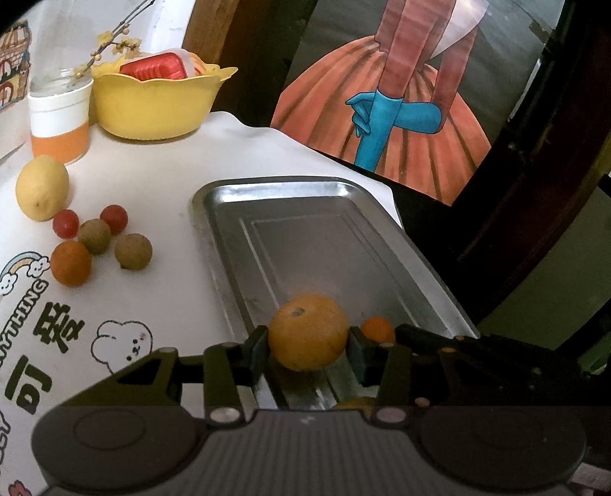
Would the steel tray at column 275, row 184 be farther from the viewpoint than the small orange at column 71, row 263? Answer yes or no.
yes
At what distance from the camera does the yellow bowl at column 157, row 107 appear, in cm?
Roughly 24.8cm.
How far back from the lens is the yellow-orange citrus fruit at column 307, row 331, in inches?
The yellow-orange citrus fruit at column 307, row 331 sits about 5.1in away.
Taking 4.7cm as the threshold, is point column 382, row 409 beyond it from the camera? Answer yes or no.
yes
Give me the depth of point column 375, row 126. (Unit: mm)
Roughly 641mm from the viewpoint.
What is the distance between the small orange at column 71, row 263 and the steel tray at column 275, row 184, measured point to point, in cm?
~21.0cm
